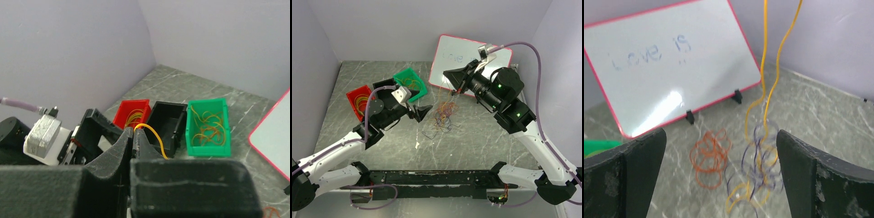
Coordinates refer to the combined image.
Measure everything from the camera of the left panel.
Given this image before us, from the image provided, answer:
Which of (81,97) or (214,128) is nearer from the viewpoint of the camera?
(214,128)

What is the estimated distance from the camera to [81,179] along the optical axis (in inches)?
1.32

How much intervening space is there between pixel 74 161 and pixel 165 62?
0.80m

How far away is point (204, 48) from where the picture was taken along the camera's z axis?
2.450ft

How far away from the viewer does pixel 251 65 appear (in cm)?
64.6

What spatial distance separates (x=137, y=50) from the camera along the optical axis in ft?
3.06

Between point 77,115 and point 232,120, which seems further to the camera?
point 77,115

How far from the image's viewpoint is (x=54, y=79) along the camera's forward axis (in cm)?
72.3

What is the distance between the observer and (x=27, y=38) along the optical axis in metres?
0.62

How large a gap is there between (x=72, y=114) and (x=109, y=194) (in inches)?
32.56

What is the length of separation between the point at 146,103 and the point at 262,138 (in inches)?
15.29

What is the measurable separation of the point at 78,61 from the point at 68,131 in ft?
1.80

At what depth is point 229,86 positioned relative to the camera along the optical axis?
765 mm

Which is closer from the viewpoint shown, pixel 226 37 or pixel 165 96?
pixel 226 37

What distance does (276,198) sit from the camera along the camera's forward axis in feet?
1.56

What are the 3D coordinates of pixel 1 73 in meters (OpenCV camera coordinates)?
(-0.452, -0.110, 0.606)

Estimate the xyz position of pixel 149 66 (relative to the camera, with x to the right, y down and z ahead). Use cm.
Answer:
(2.5, -22.1, 102.3)
